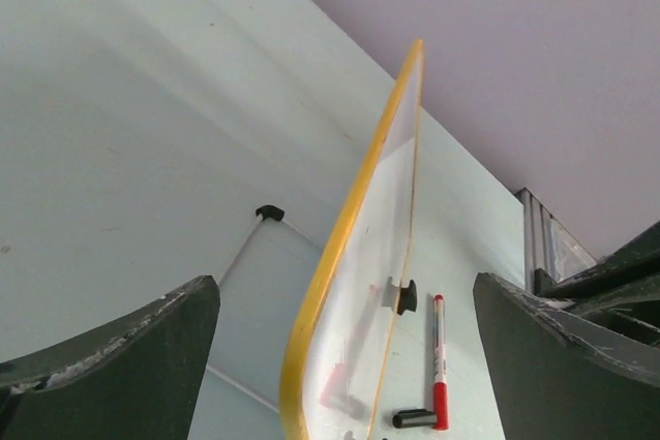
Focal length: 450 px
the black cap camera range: 367 mm
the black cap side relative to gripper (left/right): Right
